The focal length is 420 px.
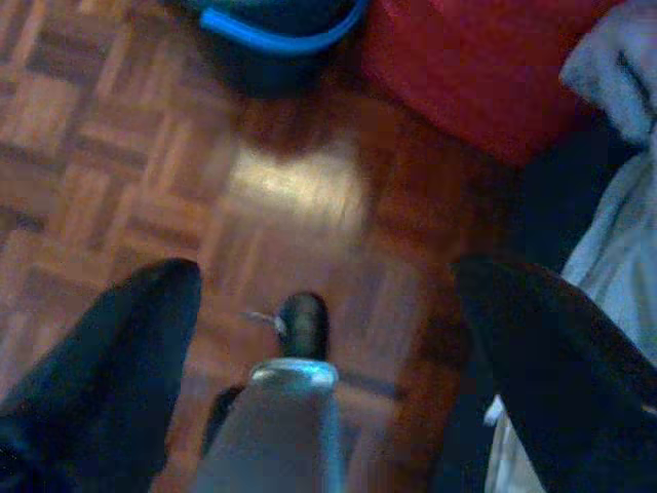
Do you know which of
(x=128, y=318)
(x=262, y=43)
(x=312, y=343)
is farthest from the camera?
(x=312, y=343)

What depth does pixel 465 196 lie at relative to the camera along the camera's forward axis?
2.062 ft

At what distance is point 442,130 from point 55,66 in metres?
0.602

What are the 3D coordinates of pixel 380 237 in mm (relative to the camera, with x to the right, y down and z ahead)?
(78, -6, 633)

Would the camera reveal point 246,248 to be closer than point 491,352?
No

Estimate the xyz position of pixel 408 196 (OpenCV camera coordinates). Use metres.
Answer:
(0.121, -0.069, 0.633)

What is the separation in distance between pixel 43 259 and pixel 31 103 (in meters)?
0.240

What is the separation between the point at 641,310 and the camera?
223 millimetres

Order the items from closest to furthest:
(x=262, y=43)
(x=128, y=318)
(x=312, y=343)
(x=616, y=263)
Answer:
(x=128, y=318)
(x=616, y=263)
(x=262, y=43)
(x=312, y=343)

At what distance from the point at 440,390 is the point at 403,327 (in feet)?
0.358

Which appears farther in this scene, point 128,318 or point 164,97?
point 164,97

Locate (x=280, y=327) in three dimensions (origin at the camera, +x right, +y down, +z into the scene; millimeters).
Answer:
(-70, 124, 609)

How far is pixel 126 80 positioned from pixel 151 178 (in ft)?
0.518

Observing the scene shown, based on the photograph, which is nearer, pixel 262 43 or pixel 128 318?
pixel 128 318

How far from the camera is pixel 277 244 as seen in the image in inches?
24.87

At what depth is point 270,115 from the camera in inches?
25.15

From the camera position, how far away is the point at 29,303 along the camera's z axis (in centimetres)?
61.6

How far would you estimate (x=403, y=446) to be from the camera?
617mm

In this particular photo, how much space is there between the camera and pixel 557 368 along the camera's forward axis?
0.067 m

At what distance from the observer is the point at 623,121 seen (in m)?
0.268

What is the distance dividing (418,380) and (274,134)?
432 mm

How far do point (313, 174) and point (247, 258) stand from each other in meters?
0.162

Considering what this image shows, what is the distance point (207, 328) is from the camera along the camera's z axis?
61.9cm
